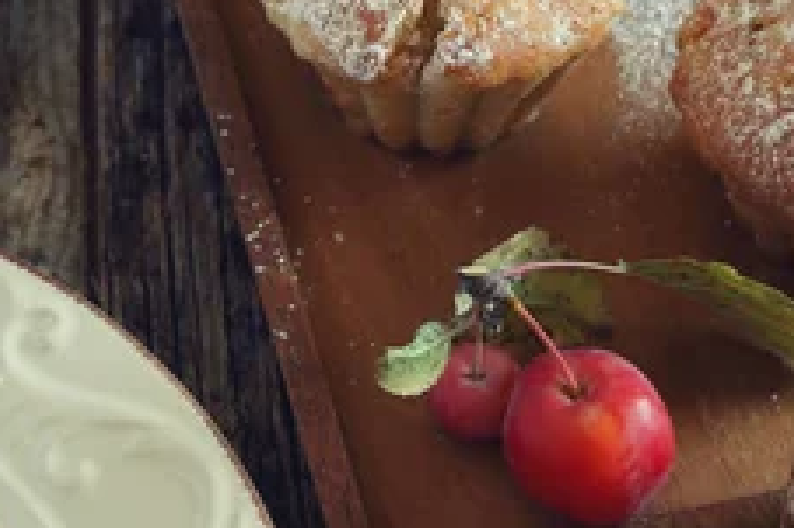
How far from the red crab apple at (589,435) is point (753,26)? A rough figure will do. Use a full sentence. The estimated distance from the red crab apple at (589,435) to point (753,26) is 8 centimetres.
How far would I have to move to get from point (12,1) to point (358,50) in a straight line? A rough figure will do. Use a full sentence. A string stretched from point (12,1) to point (358,50) would measure 9 centimetres.
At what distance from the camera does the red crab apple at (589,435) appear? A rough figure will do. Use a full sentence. By my estimate, the red crab apple at (589,435) is 54 centimetres from the camera.
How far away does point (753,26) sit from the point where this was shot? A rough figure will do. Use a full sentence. By my estimate, point (753,26) is 58 centimetres from the camera.
